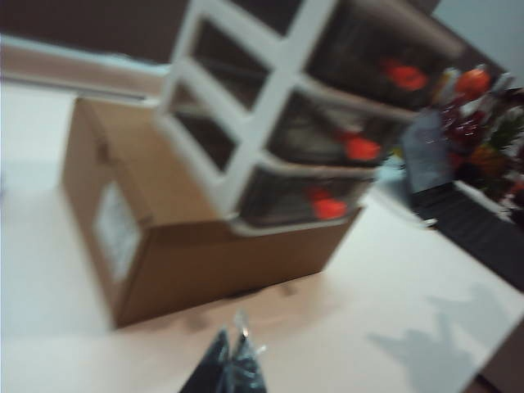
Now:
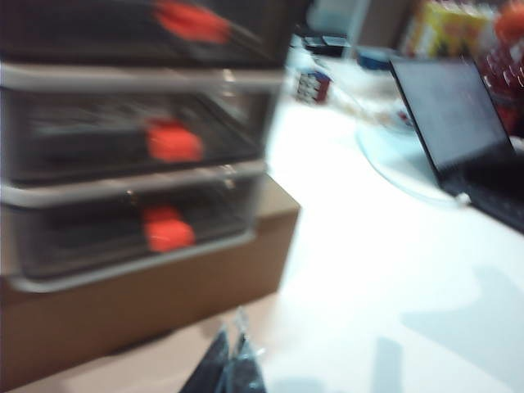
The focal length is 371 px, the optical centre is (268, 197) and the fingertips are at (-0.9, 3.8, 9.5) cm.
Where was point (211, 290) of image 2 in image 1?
[295, 260]
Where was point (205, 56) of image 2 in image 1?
[392, 97]
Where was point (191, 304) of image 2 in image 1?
[280, 270]
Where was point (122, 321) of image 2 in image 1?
[245, 272]
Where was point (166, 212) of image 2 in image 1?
[326, 194]
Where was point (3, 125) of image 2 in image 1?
[278, 115]
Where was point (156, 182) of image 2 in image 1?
[337, 172]
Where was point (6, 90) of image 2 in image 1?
[295, 94]
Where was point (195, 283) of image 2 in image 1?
[292, 253]
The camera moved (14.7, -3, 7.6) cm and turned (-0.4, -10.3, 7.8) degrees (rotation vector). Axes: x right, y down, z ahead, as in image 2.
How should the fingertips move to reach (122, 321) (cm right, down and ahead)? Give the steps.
In image 1: (245, 272)
Lens distortion: small
Corrected for the turn = (245, 272) rotated by (0.4, 10.3, -7.8) degrees = (322, 268)
Shift in x = 322 - 122 = 200 px
Pixels from centre = 322 - 268 = 54 px
Depth = (focal length · move right - pixels from centre · move ahead) / shift = (371 · 14.7 - 54 · 7.6) / 200 = (5453.7 - 410.4) / 200 = 5043.3 / 200 = 25.2 cm
Right of the camera = (x - centre x) · depth / focal length = (122 - 268) · 25.2 / 371 = -9.9 cm
Down from the camera = (y - centre y) · depth / focal length = (321 - 197) · 25.2 / 371 = 8.4 cm
From the fingertips = (right, down, depth) - fingertips = (-9.9, 8.4, 25.2) - (-0.9, 3.8, 9.5) = (-9.0, 4.6, 15.7) cm
Is that point where the fingertips would close? no
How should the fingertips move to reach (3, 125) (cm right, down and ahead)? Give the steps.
In image 1: (278, 115)
Lens distortion: small
Corrected for the turn = (278, 115) rotated by (0.4, 10.3, -7.8) degrees = (334, 106)
Shift in x = 334 - 3 = 331 px
Pixels from centre = 334 - 268 = 66 px
Depth = (focal length · move right - pixels from centre · move ahead) / shift = (371 · 14.7 - 66 · 7.6) / 331 = (5453.7 - 501.6) / 331 = 4952.1 / 331 = 15.0 cm
Right of the camera = (x - centre x) · depth / focal length = (3 - 268) · 15.0 / 371 = -10.7 cm
Down from the camera = (y - centre y) · depth / focal length = (125 - 197) · 15.0 / 371 = -2.9 cm
From the fingertips = (right, down, depth) - fingertips = (-10.7, -2.9, 15.0) - (-0.9, 3.8, 9.5) = (-9.8, -6.7, 5.5) cm
Is that point where the fingertips would close? no
